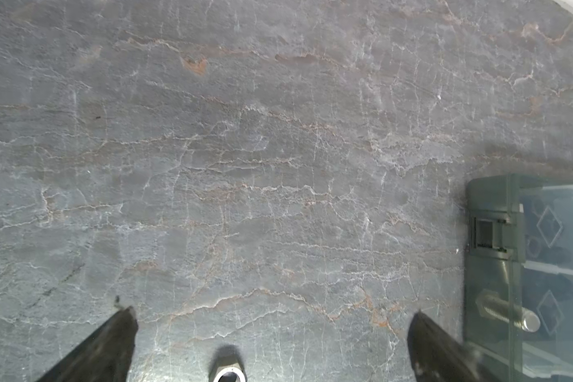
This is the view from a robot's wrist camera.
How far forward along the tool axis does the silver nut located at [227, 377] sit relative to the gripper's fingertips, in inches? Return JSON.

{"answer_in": 2.0}

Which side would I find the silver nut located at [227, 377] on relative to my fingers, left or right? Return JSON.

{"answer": "left"}

